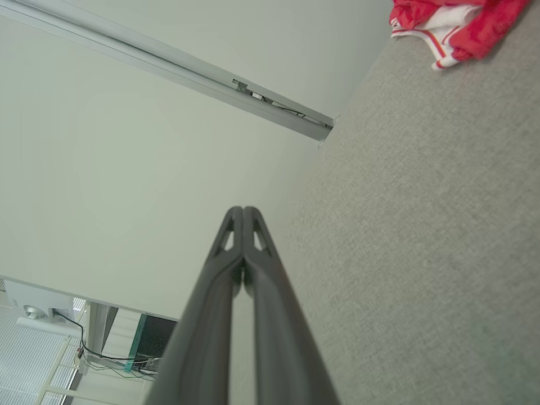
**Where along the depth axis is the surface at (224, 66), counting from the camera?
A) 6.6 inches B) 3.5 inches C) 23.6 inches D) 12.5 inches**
C

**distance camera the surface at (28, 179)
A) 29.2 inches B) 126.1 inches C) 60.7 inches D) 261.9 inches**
A

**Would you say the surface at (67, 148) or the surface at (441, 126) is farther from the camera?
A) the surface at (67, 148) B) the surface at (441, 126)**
A

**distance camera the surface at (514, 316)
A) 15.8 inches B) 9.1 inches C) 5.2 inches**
C

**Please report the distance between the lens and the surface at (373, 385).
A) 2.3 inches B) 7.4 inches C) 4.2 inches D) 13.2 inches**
B

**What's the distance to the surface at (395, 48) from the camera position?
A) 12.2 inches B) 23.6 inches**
A

